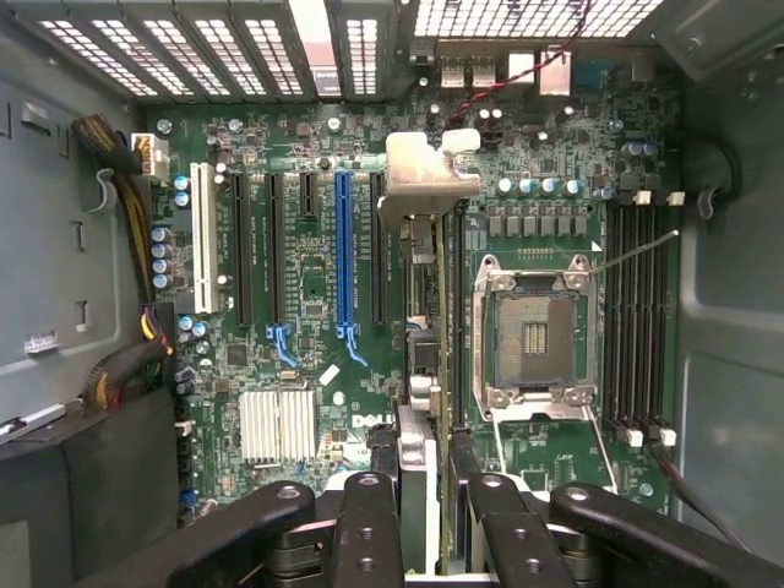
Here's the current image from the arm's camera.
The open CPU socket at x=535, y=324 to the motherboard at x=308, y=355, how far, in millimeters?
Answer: Looks like 140 millimeters.
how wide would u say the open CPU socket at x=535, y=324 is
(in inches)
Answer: Around 3.1 inches across.
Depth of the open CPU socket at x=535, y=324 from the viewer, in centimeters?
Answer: About 29.5 centimeters.
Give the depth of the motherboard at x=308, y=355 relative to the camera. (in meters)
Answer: Somewhere near 0.293 meters.
